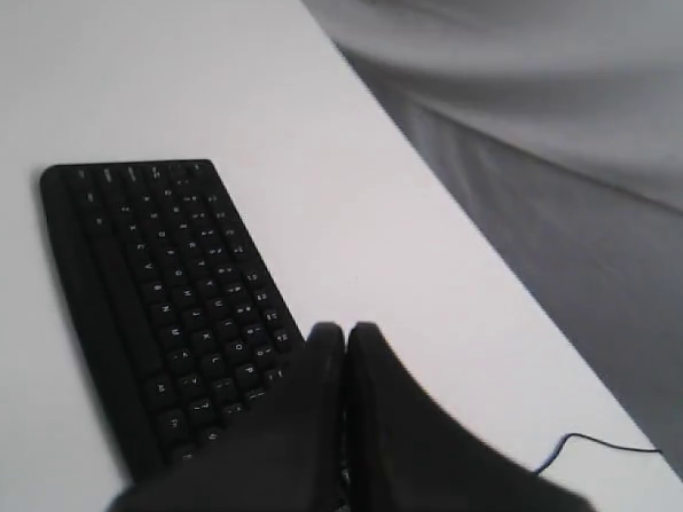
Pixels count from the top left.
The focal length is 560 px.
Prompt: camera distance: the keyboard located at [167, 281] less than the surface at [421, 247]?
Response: Yep.

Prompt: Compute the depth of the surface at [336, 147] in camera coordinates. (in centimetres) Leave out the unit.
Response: 66.6

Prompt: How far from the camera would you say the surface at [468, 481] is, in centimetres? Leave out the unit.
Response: 6.1

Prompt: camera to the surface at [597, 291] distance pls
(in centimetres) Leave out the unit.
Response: 112.0

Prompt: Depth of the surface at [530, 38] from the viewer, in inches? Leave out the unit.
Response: 42.5

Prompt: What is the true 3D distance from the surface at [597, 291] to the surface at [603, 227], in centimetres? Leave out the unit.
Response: 12.8

